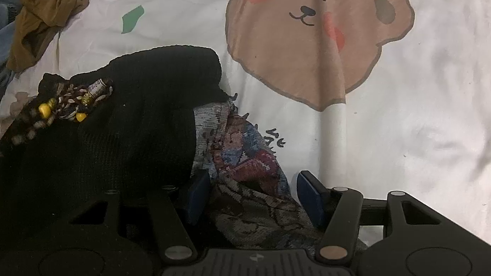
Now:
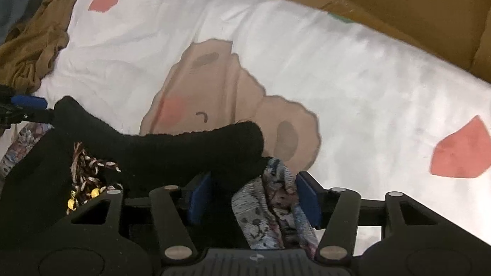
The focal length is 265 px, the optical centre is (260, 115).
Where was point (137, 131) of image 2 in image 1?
[223, 13]
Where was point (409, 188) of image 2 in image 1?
out of view
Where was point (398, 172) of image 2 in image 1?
[480, 40]
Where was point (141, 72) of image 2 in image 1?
out of view
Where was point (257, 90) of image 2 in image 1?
out of view
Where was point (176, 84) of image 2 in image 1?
out of view
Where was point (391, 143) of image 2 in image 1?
[469, 20]
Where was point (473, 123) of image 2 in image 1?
out of view
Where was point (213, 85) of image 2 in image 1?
out of view
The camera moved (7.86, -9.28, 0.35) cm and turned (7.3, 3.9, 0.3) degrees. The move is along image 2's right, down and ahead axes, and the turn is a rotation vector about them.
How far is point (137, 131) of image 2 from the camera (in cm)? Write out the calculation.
Same point in image 1: (223, 13)
Lens distortion: too large to triangulate
Estimated depth ≈ 26.6 cm
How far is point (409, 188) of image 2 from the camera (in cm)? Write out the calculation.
Same point in image 1: out of view, so can't triangulate
Estimated depth ≈ 18.1 cm
